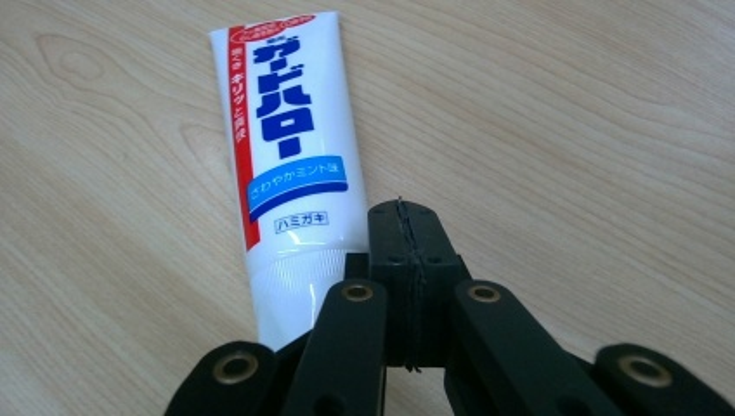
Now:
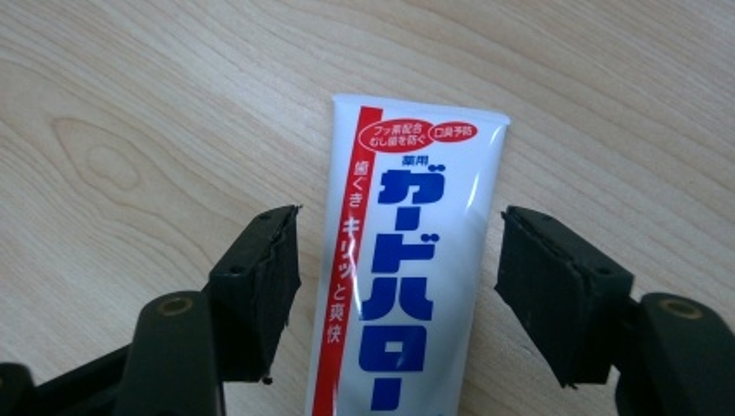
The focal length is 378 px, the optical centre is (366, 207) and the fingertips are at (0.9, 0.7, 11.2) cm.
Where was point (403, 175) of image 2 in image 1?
[269, 48]
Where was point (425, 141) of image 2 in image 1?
[280, 29]
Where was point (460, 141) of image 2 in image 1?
[305, 23]
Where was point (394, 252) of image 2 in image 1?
[273, 81]
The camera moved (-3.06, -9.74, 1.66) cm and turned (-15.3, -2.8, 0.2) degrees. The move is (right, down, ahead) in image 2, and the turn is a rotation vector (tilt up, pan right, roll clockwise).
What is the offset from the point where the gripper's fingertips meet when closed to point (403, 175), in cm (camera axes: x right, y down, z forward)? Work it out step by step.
Same point in image 1: (269, 48)
Lens distortion: small
With the camera's turn undone = (269, 48) rotated by (15.3, 2.8, -0.2) degrees = (273, -86)
Disparity in y = -86 - 175 = -261 px
Pixels from centre = -86 - 207 = -293 px
Depth = (focal length × move down - pixels from centre × move ahead) / disparity = (378 × (-9.74) - (-293) × 1.66) / (-261) = (-3681.72 - (-486.38)) / (-261) = -3195.34 / (-261) = 12.2 cm
Right of the camera = (x - centre x) × depth / focal length = (403 - 366) × 12.2 / 378 = 1.2 cm
Down from the camera = (y - centre y) × depth / focal length = (175 - 207) × 12.2 / 378 = -1.0 cm
From the fingertips = (right, down, depth) - fingertips = (1.2, -1.0, 12.2) - (0.9, 0.7, 11.2) = (0.3, -1.7, 1.0) cm
Between the fingers? maybe
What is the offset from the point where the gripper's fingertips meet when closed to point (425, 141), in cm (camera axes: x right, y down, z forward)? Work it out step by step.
Same point in image 1: (280, 29)
Lens distortion: small
With the camera's turn undone = (280, 29) rotated by (15.3, 2.8, -0.2) degrees = (284, -113)
Disparity in y = -113 - 141 = -254 px
Pixels from centre = -113 - 207 = -320 px
Depth = (focal length × move down - pixels from centre × move ahead) / disparity = (378 × (-9.74) - (-320) × 1.66) / (-254) = (-3681.72 - (-531.2)) / (-254) = -3150.52 / (-254) = 12.4 cm
Right of the camera = (x - centre x) × depth / focal length = (425 - 366) × 12.4 / 378 = 1.9 cm
Down from the camera = (y - centre y) × depth / focal length = (141 - 207) × 12.4 / 378 = -2.2 cm
From the fingertips = (right, down, depth) - fingertips = (1.9, -2.2, 12.4) - (0.9, 0.7, 11.2) = (1.0, -2.9, 1.2) cm
Between the fingers? no
